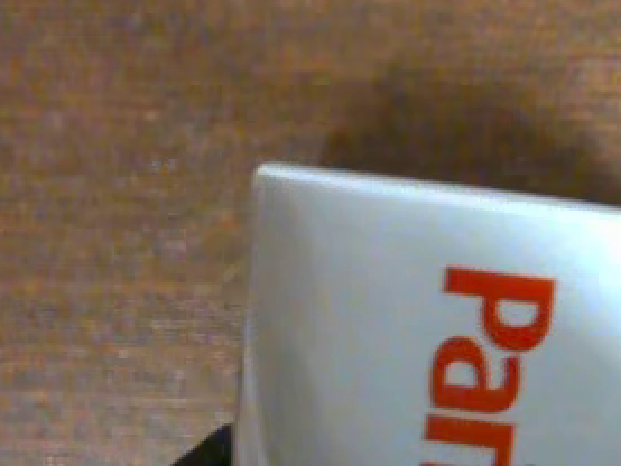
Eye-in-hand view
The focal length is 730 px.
Can you estimate how far the spot at pixel (128, 79) is from the white box @ (496, 393)?
My estimate is 7.1 cm.

How far away from the viewer does the spot at pixel (592, 236) sit?
About 6.8 cm.

Which one is closer up, the spot at pixel (50, 234) or the white box @ (496, 393)?
It looks like the white box @ (496, 393) is nearer.

I want to know how far the spot at pixel (140, 1) is from the spot at pixel (50, 234).
Roughly 3.6 cm.

